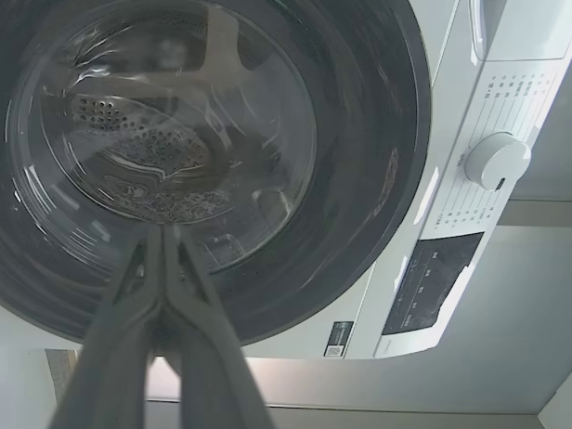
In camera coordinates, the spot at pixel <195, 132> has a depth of 45.6 cm.
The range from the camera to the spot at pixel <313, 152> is 46.3 cm.
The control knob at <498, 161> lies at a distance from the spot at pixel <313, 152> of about 16.7 cm.
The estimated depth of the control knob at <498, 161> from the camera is 47.8 cm.
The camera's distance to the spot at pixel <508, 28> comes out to 41.7 cm.
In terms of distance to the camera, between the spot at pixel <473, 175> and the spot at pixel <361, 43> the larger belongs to the spot at pixel <473, 175>.
